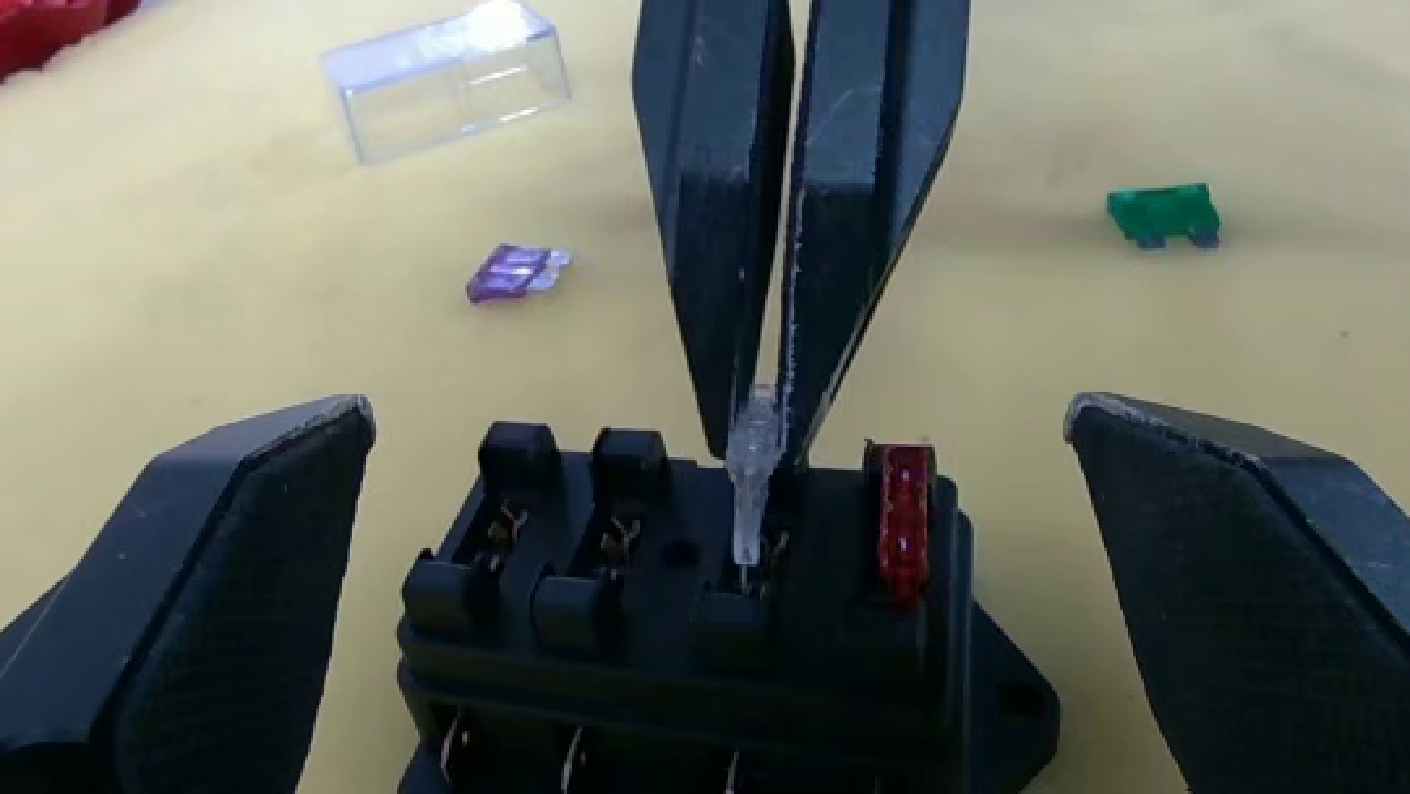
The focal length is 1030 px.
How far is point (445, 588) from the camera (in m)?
0.12
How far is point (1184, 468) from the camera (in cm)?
8.1
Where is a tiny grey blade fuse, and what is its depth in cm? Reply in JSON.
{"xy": [758, 484], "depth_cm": 11.9}
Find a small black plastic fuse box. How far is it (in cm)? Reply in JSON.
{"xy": [688, 701], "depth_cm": 10.8}
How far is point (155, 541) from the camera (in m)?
0.07
